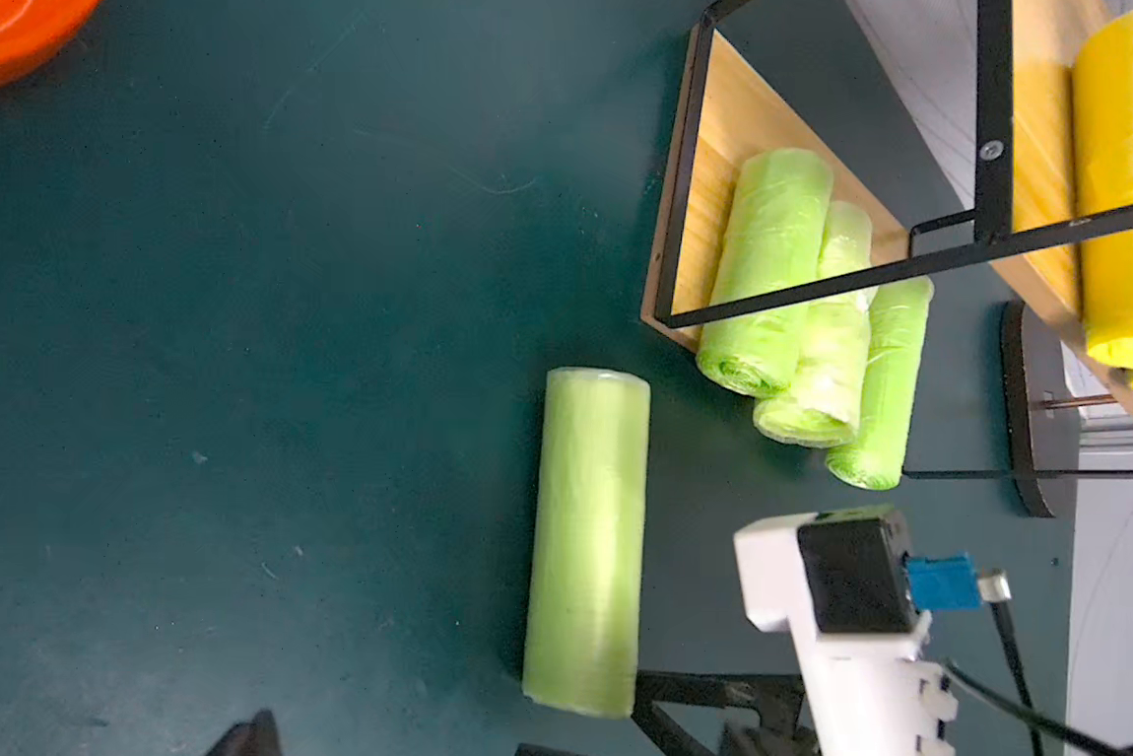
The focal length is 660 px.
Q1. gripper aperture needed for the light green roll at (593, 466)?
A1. 4.7 centimetres

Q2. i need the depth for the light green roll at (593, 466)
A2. 29.0 centimetres

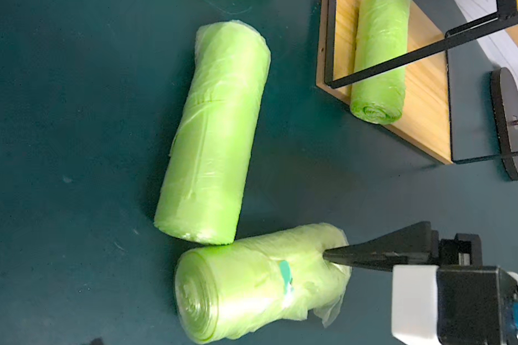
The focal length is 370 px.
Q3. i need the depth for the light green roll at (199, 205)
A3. 22.1 centimetres

